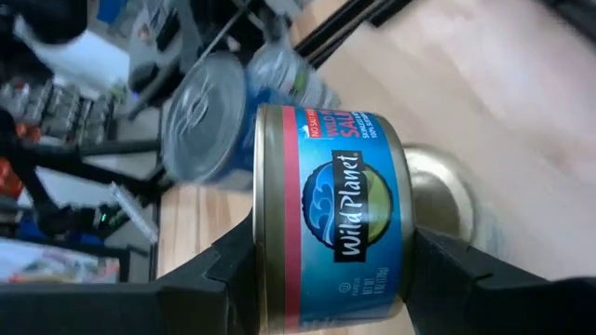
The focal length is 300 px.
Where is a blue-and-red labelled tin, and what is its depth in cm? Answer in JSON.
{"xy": [333, 220], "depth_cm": 8.0}
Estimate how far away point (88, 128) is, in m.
2.049
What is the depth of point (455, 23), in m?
0.364
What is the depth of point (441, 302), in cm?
7.2
